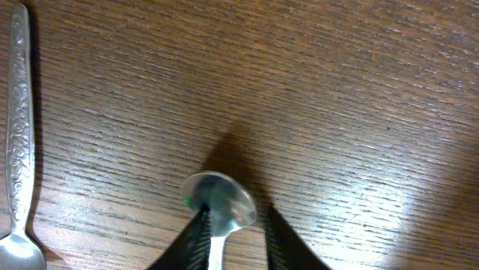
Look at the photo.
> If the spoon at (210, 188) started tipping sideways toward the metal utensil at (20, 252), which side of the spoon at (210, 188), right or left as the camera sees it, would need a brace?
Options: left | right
left
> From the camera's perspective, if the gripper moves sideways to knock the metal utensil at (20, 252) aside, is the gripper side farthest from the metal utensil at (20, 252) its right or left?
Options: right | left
right
